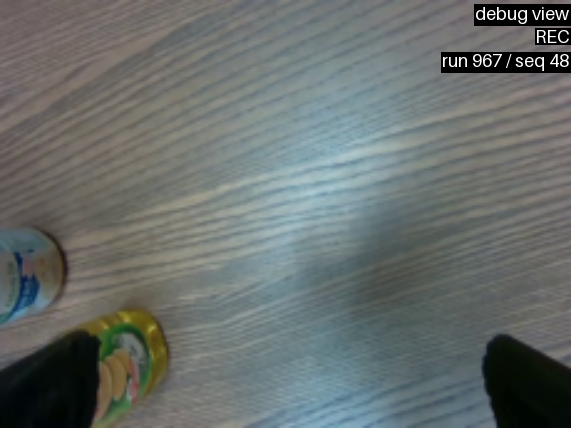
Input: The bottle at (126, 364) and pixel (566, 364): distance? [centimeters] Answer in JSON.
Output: {"value_cm": 27.6}
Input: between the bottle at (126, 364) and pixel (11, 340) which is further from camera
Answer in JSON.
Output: {"value": "pixel (11, 340)"}
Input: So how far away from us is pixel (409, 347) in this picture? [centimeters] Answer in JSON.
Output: {"value_cm": 25.3}
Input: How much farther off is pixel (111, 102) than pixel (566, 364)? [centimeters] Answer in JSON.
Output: {"value_cm": 5.1}
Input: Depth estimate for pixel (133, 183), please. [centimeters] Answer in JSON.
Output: {"value_cm": 28.5}
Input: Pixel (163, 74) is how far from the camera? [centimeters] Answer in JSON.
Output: {"value_cm": 28.0}
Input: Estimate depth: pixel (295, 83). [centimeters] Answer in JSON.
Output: {"value_cm": 26.3}
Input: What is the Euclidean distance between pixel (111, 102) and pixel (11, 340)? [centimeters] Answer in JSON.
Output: {"value_cm": 20.0}
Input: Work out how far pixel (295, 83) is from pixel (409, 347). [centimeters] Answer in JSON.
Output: {"value_cm": 19.4}
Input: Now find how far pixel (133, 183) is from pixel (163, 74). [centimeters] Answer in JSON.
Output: {"value_cm": 8.2}
